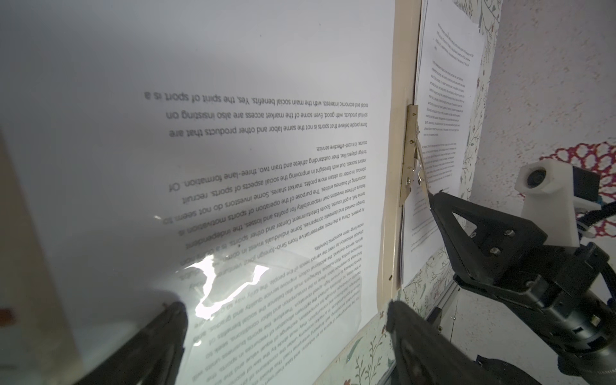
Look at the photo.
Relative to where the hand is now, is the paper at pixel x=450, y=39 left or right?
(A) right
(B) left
A
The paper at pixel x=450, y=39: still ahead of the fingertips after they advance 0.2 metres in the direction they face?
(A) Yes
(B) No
A
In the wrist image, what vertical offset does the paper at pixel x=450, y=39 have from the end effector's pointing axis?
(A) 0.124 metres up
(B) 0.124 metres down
A
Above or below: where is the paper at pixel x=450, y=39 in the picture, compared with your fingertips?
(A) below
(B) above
B
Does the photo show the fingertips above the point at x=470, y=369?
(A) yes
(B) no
A
